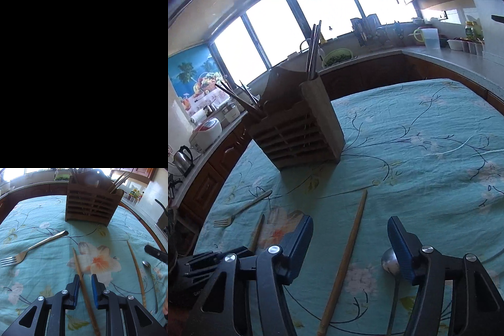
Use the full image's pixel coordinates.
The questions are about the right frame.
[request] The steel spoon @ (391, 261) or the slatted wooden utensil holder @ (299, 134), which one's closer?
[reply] The steel spoon is closer to the camera.
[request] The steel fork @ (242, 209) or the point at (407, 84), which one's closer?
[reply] The steel fork @ (242, 209) is closer to the camera.
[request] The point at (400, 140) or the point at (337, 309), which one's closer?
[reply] The point at (337, 309) is closer to the camera.
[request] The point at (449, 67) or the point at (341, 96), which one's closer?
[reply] The point at (449, 67) is closer to the camera.
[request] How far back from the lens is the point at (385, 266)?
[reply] Its depth is about 122 millimetres.
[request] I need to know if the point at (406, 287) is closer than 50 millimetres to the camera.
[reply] nope
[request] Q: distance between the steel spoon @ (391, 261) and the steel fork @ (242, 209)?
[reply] Approximately 298 millimetres.
